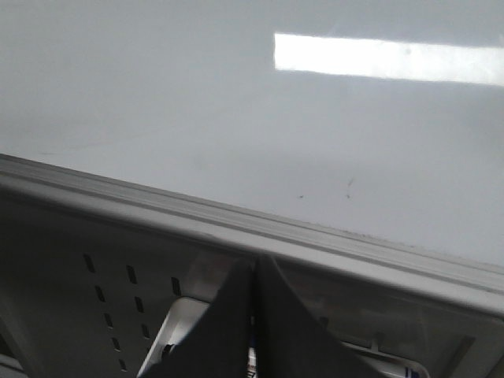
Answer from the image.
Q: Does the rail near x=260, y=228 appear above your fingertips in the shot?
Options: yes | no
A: yes
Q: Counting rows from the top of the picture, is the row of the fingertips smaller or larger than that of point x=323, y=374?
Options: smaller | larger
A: smaller
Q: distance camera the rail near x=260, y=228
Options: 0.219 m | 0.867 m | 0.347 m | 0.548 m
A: 0.219 m
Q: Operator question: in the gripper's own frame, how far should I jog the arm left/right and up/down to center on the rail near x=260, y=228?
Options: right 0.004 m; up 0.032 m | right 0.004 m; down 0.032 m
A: right 0.004 m; down 0.032 m
